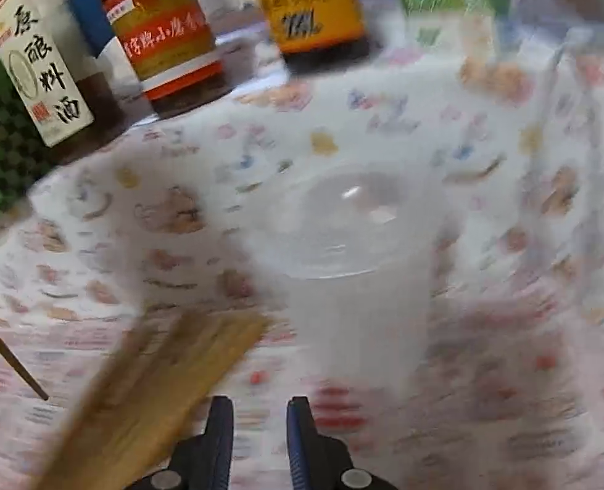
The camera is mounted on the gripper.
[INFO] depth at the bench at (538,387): 0.163 metres.
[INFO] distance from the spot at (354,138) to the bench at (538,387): 0.170 metres.
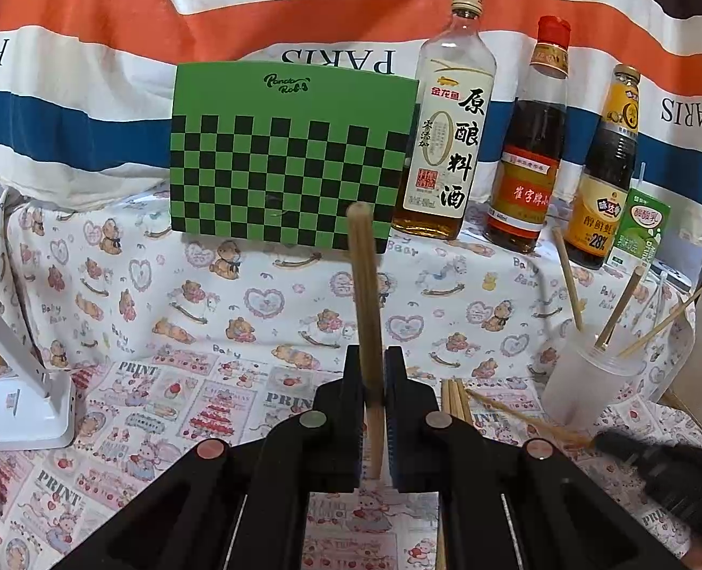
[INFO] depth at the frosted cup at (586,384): 0.247 metres.
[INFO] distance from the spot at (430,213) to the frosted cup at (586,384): 0.226 metres.
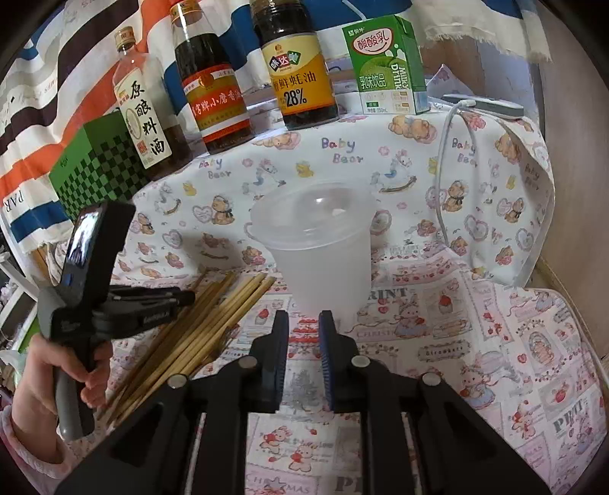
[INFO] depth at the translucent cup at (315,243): 0.141 metres.
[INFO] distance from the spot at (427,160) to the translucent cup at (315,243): 0.149 metres.
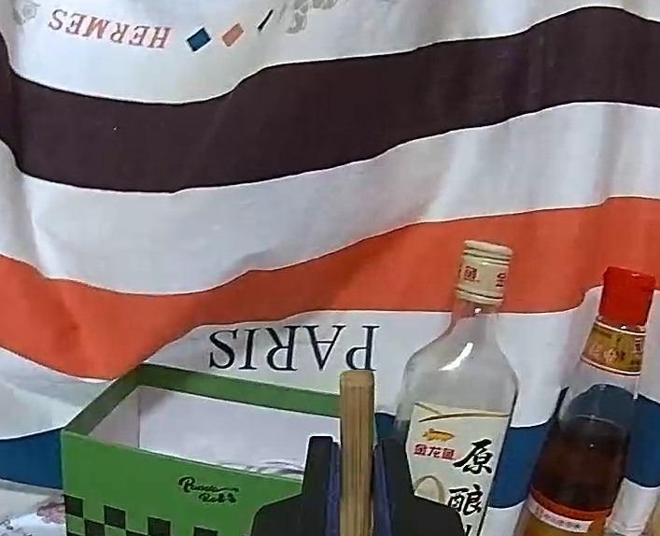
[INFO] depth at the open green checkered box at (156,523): 0.274 metres.
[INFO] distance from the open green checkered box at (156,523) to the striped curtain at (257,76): 0.244 metres.
